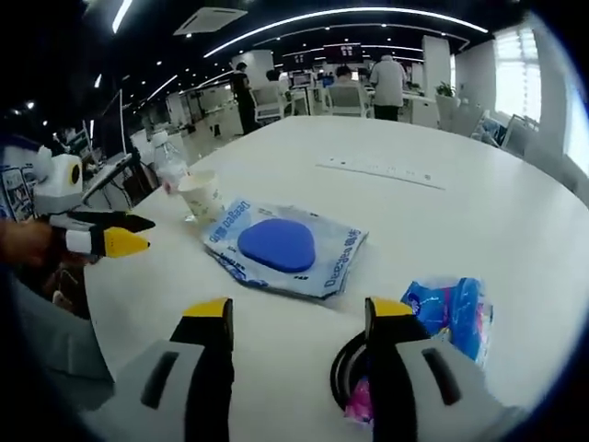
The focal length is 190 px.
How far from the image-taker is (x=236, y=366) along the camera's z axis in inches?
5.52

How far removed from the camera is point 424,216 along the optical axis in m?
0.264

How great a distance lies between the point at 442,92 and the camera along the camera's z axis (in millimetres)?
1967

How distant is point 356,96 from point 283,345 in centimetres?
247.8

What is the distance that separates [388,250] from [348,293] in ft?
0.264

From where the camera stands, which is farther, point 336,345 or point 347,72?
point 347,72

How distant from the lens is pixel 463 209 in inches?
10.25

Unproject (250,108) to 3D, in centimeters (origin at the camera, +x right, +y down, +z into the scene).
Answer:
(-90.0, -207.3, 320.2)

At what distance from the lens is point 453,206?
271 millimetres

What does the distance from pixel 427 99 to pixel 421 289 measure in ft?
10.063

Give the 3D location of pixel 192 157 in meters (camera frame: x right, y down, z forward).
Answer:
(-2.280, -1.310, 3.630)

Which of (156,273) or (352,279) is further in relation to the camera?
(156,273)

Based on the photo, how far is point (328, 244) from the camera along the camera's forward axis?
0.787 feet

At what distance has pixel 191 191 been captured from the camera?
0.841ft

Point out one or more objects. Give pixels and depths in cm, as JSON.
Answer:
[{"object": "white strip", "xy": [380, 171], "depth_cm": 39.0}]

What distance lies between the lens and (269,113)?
8.633 ft

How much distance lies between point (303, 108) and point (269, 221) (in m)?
3.847

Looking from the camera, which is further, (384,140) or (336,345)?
(384,140)
